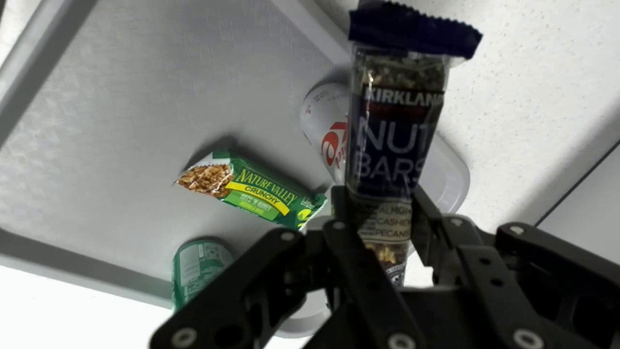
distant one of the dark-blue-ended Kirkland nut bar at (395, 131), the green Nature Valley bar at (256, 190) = green Nature Valley bar
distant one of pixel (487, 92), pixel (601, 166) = pixel (601, 166)
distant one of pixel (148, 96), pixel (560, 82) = pixel (560, 82)
